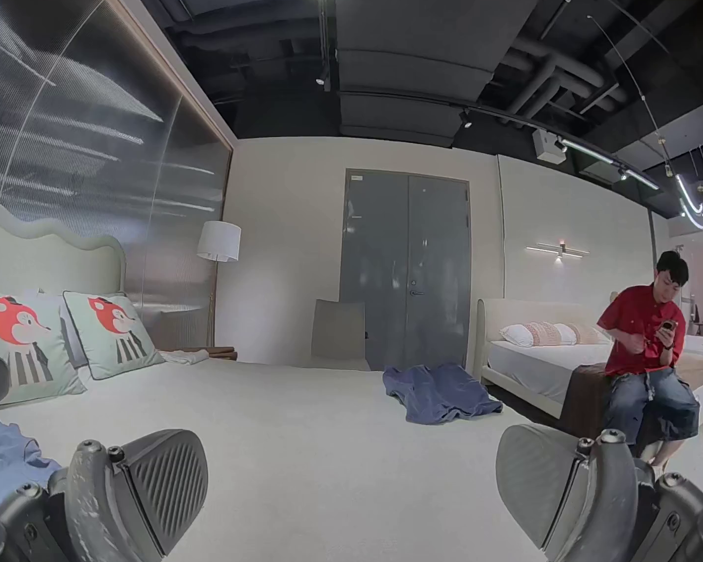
Input: Depth-wise, the spot at pixel column 229, row 331 or the spot at pixel column 163, row 265: which comes first?
Output: Of the spot at pixel column 229, row 331 and the spot at pixel column 163, row 265, the shallower in depth is the spot at pixel column 163, row 265.
Input: Depth-wise, the spot at pixel column 397, row 384 or the spot at pixel column 166, row 285: which comes first?
Output: Of the spot at pixel column 397, row 384 and the spot at pixel column 166, row 285, the shallower in depth is the spot at pixel column 397, row 384.
Input: Depth-wise, the spot at pixel column 432, row 189 or the spot at pixel column 441, row 77: which comes first?
Output: Of the spot at pixel column 432, row 189 and the spot at pixel column 441, row 77, the shallower in depth is the spot at pixel column 441, row 77.
Input: How far away does the spot at pixel column 548, row 208 sit from the point where this was shot, in m?
Output: The spot at pixel column 548, row 208 lies at roughly 3.05 meters from the camera.
Input: how far away is the spot at pixel column 166, row 285 from the spot at pixel column 397, row 384
(in m)
Output: The segment joining the spot at pixel column 397, row 384 and the spot at pixel column 166, row 285 has a length of 2.01 meters.
Input: How much is the distance from the spot at pixel column 229, row 331 to the spot at pixel column 432, row 189, in m?
Output: The distance separating the spot at pixel column 229, row 331 and the spot at pixel column 432, row 189 is roughly 2.76 meters.
Input: how far away is the spot at pixel column 163, row 265 from the spot at pixel column 441, row 77
(in m)
Output: The direct distance between the spot at pixel column 441, row 77 and the spot at pixel column 163, row 265 works out to 2.81 meters.
